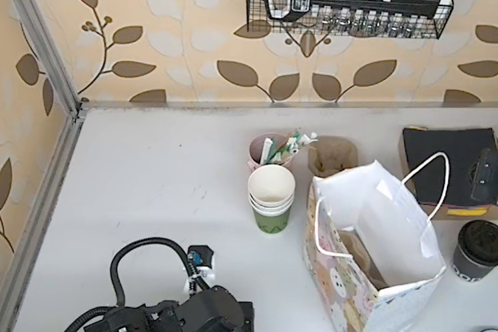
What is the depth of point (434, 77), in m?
1.206
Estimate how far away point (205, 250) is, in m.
0.679
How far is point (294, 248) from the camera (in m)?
0.995
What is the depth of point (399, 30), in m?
0.899
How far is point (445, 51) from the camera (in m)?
1.137
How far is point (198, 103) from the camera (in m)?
1.262
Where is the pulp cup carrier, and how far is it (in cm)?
(356, 249), 91.8 cm
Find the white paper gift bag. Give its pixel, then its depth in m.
(374, 263), 0.900 m
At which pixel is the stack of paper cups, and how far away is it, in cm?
(270, 191), 96.7 cm
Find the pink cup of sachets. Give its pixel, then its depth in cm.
(264, 148), 90.0 cm
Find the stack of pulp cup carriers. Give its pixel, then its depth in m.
(329, 155), 1.103 m
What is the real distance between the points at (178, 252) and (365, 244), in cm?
38.9
